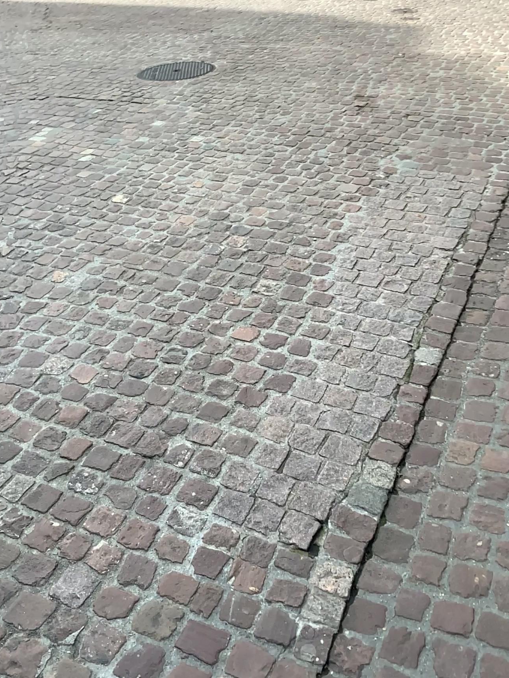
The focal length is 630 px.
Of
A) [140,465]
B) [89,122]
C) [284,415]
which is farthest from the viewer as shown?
[89,122]

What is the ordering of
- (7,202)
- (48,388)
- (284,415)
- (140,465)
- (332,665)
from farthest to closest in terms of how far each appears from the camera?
1. (7,202)
2. (48,388)
3. (284,415)
4. (140,465)
5. (332,665)

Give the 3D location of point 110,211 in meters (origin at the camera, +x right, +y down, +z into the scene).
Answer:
(-0.79, -0.70, 3.46)

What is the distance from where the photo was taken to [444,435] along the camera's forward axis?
6.33 ft

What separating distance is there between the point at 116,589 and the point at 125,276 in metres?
1.59

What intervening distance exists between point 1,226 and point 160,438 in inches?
79.3

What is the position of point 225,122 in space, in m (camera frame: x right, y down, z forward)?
(-0.21, -1.58, 4.58)

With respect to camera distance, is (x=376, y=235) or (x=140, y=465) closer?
(x=140, y=465)

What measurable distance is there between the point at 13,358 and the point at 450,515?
5.50ft

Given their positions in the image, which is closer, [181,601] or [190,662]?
[190,662]

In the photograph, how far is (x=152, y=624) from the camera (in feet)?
4.90

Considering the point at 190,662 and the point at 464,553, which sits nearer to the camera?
the point at 190,662

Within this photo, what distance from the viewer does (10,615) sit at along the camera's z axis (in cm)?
155

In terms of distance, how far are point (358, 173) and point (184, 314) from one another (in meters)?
1.63

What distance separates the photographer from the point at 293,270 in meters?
2.80

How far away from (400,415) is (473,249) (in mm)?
1155

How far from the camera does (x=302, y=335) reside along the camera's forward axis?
2.41 m

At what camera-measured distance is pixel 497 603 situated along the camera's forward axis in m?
1.46

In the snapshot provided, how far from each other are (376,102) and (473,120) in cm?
80

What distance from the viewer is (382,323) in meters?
2.44

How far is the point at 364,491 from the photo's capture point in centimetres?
178

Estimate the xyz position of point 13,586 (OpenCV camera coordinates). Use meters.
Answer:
(-0.61, 0.63, 1.61)

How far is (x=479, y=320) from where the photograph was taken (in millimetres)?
2393
